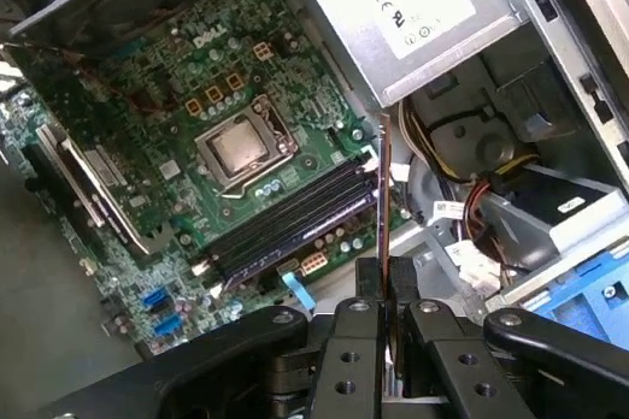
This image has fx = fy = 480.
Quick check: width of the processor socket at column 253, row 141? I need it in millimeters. Just about 68 millimeters.
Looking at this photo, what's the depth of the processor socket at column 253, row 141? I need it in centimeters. The processor socket at column 253, row 141 sits about 36.3 centimeters away.
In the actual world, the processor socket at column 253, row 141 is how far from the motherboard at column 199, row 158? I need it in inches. Estimated: 1.7 inches.
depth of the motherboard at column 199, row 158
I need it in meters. About 0.366 meters from the camera.
